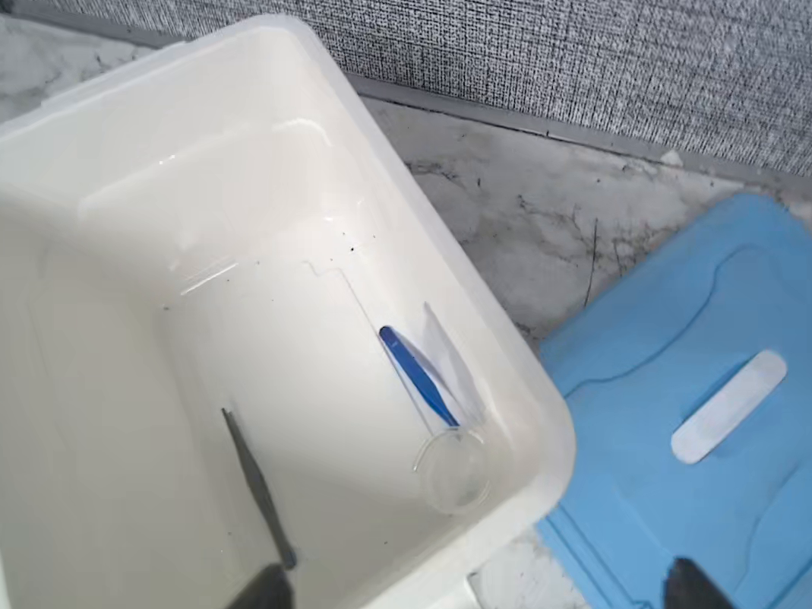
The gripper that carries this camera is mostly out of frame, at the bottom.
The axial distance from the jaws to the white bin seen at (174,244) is 0.32 meters.
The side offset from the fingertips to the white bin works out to 0.23 meters left.
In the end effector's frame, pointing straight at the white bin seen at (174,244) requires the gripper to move down.
